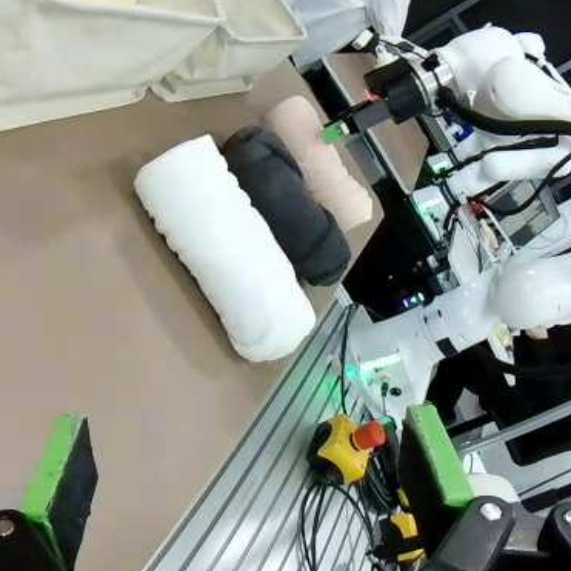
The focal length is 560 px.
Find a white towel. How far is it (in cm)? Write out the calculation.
Location: (194, 200)
Opposite edges: (164, 153), (292, 351)
Size in the image = sqrt((292 - 164)^2 + (351 - 153)^2) = 236 px
Actual size: about 20.9 cm
Distance from the camera = focal length * actual size / size in the image = 560 * 20.9 / 236 = 49.6 cm
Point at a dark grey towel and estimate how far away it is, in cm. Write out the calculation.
Location: (307, 231)
Opposite edges: (240, 129), (336, 280)
Size in the image = sqrt((336 - 240)^2 + (280 - 129)^2) = 179 px
Actual size: about 21.3 cm
Distance from the camera = focal length * actual size / size in the image = 560 * 21.3 / 179 = 66.6 cm
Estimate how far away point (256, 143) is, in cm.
62.6
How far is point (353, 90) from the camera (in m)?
2.124
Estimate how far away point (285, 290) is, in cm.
49.5
